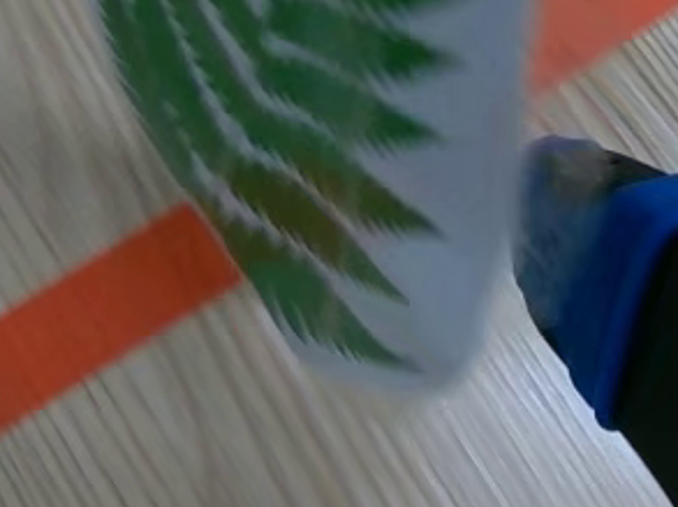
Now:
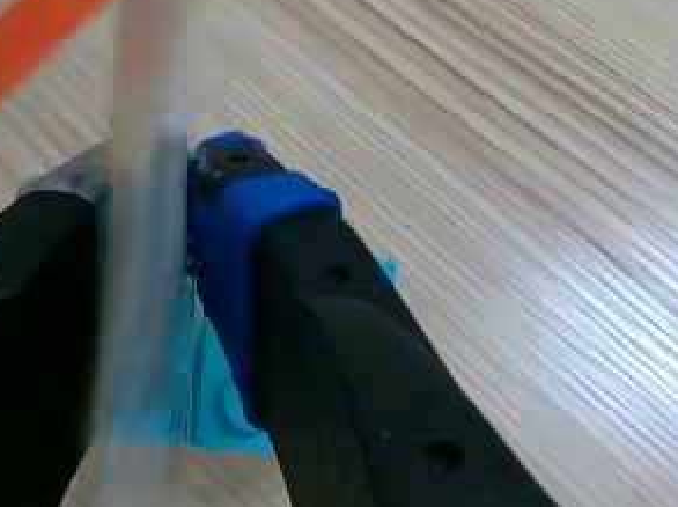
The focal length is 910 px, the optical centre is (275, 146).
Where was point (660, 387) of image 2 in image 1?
out of view
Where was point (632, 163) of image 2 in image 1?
out of view
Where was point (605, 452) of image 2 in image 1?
out of view
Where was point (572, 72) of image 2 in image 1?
out of view
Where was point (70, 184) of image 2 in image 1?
on the gripper
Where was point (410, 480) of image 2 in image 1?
on the gripper
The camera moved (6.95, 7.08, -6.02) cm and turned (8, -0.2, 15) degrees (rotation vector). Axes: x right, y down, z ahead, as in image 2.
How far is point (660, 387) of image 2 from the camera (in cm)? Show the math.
In image 1: out of view, so can't triangulate
Estimated depth ≈ 19.4 cm
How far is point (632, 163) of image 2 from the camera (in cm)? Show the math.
In image 1: out of view, so can't triangulate
Estimated depth ≈ 21.2 cm
